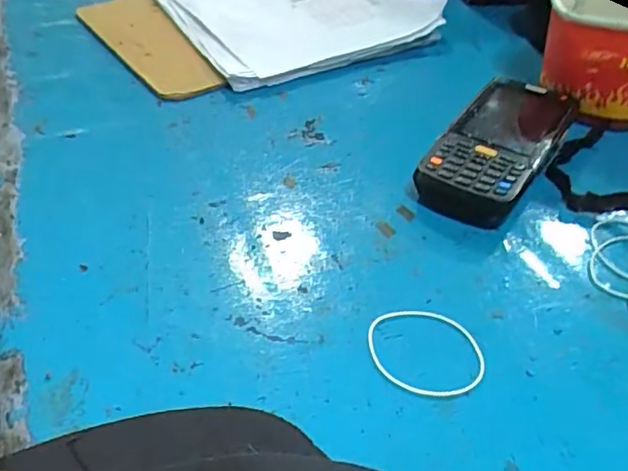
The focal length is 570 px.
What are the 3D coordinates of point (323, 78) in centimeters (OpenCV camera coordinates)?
(0.8, -14.0, 51.3)

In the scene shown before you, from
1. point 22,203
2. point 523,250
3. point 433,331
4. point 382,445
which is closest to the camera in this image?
point 382,445

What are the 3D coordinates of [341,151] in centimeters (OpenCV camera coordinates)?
(2.1, -6.3, 43.3)

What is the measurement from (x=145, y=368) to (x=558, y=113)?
341mm

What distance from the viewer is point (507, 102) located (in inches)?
17.15

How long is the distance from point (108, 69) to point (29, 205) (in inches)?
6.55

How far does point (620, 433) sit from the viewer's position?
26.4cm

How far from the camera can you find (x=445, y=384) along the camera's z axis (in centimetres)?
28.1

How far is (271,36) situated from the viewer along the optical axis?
0.601m

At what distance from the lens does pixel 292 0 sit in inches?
24.77

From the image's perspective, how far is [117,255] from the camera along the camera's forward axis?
1.131 feet

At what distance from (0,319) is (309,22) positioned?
435mm

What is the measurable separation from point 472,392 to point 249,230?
0.164m

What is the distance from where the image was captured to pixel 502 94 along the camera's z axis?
1.449ft

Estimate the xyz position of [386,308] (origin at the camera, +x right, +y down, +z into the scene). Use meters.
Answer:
(0.040, 0.040, 0.316)

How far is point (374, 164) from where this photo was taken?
16.49 inches

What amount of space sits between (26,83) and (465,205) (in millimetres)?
388

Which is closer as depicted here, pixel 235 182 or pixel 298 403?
pixel 298 403

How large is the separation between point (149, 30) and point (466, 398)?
45.5 cm

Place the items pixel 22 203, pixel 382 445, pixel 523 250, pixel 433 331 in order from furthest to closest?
1. pixel 22 203
2. pixel 523 250
3. pixel 433 331
4. pixel 382 445

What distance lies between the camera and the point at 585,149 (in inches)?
17.04

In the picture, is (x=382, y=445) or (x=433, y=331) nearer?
(x=382, y=445)
